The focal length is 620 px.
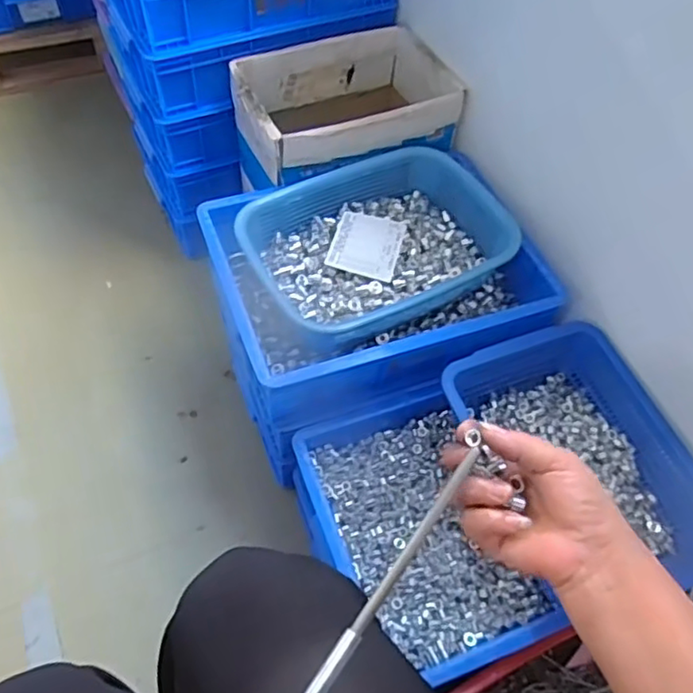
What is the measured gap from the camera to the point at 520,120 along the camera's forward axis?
786 millimetres

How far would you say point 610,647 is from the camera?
0.385 m

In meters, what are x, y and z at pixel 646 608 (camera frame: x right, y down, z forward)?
(0.180, 0.157, 0.381)

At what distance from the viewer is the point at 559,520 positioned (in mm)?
409

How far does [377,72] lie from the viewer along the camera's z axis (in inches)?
39.97

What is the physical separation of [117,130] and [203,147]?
1.762 ft

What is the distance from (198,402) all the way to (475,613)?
540mm

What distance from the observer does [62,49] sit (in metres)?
1.445

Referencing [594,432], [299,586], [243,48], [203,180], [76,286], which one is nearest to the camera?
[299,586]

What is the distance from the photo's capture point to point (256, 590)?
1.566ft

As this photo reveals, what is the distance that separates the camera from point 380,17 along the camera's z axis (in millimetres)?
989

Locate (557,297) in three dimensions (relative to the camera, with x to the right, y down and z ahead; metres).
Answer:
(0.263, -0.061, 0.777)

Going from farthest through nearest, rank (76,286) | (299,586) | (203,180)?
(76,286)
(203,180)
(299,586)

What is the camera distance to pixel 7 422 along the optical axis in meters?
0.950

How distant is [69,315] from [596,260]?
84.7 cm

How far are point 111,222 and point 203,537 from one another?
28.14 inches

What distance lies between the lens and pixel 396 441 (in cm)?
81.1

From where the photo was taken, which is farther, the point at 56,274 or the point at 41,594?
the point at 56,274

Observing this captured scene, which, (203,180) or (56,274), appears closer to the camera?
(203,180)

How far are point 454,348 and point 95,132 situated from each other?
1.040 metres

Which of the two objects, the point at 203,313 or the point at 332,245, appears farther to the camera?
the point at 203,313

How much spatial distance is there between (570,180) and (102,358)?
76.1cm

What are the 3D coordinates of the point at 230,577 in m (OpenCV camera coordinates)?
(-0.089, 0.177, 0.479)
